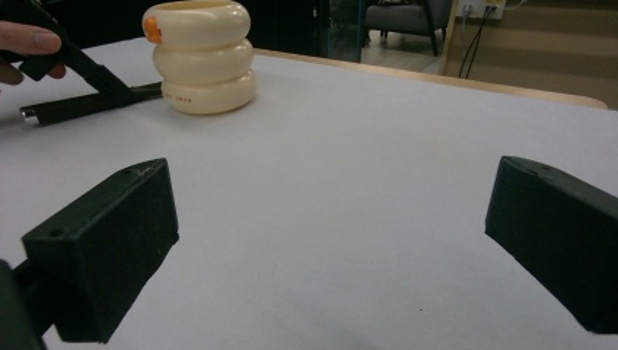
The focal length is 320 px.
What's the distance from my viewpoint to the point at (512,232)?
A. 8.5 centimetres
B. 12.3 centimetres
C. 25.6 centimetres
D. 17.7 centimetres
A
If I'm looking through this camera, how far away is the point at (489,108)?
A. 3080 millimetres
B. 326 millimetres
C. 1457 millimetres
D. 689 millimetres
B
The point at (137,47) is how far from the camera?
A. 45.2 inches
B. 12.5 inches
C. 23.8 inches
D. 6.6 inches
C
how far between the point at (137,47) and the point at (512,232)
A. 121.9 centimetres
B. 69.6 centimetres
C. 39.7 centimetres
B
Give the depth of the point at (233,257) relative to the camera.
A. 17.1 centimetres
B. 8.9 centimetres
A
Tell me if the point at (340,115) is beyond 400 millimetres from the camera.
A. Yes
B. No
B
